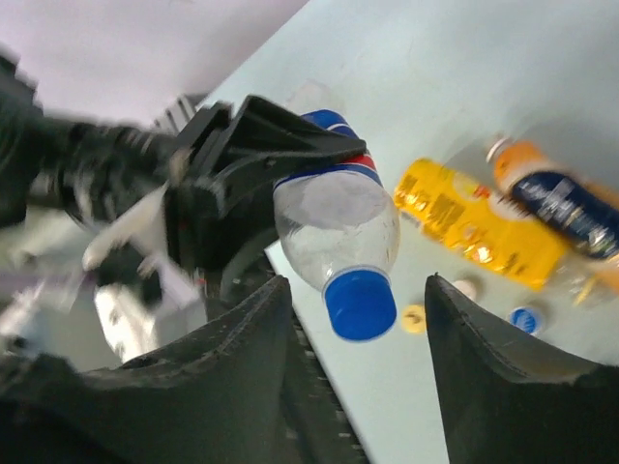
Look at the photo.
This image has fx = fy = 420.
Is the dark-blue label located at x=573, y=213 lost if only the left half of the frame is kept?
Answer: yes
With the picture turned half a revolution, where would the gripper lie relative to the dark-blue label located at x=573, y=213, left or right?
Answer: right
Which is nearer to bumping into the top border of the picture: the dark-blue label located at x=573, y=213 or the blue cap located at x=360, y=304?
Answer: the dark-blue label
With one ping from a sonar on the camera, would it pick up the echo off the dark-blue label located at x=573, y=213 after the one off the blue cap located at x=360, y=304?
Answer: yes
